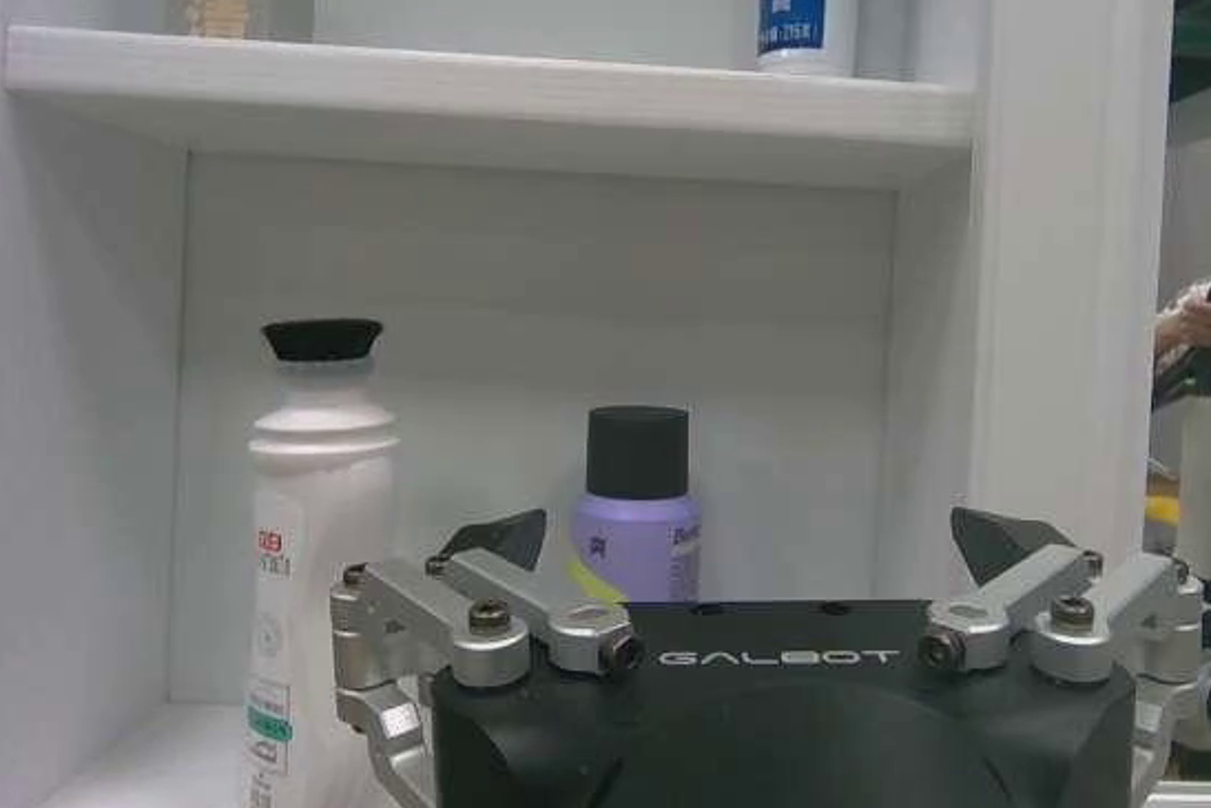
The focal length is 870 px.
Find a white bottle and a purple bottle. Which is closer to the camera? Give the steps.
White bottle: at (319, 452), depth ≈ 24.3 cm
Purple bottle: at (636, 514), depth ≈ 27.3 cm
Depths: 24.3 < 27.3
Closer: white bottle
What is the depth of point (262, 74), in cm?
23.2
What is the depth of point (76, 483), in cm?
26.0
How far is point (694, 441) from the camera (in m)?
0.33
